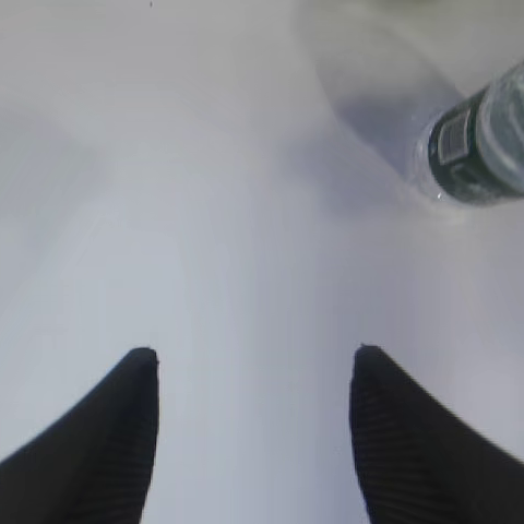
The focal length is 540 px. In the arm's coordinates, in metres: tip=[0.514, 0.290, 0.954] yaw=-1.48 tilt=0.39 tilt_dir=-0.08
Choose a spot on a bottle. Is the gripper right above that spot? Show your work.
Bottle: pixel (519, 141)
Spot straight below the gripper: (228, 304)
Error right in the image ≈ 0.110 m
Error up in the image ≈ 0.075 m
Image right, in the arm's axes = (cos(yaw), sin(yaw)) = (cos(-1.48), sin(-1.48)) = (0.091, -0.996)
Image up, in the arm's axes = (-sin(yaw), cos(yaw)) = (0.996, 0.091)
Move = error right · image right + error up · image up = 0.110 · (0.091, -0.996) + 0.075 · (0.996, 0.091) = (0.085, -0.103) m
Target = tip + move = (0.514, 0.290) + (0.085, -0.103) = (0.599, 0.187) m
Length of the move = √(0.085² + (-0.103)²) = 0.134 m
Lined up (within 0.02 m)? 0.134 ≥ 0.02, so no
